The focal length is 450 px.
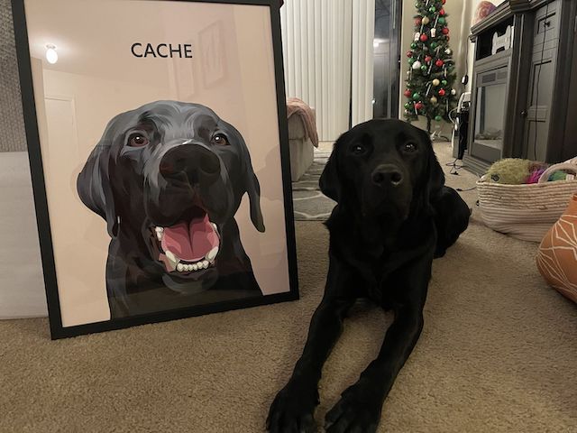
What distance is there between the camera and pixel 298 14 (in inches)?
218

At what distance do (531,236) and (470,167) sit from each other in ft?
6.14

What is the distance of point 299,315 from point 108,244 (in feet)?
1.81

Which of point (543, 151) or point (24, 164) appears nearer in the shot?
point (24, 164)

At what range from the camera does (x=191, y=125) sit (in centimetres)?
121

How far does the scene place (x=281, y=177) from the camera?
130cm

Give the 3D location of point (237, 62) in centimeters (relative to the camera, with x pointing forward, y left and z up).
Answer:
(123, 14, 42)

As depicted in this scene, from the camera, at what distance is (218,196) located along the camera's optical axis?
1.25 metres

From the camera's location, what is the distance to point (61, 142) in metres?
1.12

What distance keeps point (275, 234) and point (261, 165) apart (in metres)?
0.20

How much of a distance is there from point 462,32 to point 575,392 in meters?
5.47

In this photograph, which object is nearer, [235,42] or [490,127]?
[235,42]

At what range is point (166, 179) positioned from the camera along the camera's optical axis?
119 centimetres

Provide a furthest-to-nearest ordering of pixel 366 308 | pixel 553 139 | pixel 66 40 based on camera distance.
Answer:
pixel 553 139 → pixel 366 308 → pixel 66 40

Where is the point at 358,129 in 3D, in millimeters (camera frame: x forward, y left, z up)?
(1233, -191, 238)

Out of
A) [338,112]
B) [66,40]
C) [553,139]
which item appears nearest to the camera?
[66,40]

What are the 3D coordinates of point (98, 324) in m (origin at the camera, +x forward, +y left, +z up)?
(1.18, 0.50, -0.28)

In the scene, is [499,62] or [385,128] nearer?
[385,128]

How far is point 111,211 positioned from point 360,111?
4995mm

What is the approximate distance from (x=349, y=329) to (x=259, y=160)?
528 mm

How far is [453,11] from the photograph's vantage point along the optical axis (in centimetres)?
548

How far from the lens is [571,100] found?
7.74ft

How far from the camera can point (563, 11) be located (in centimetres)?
230
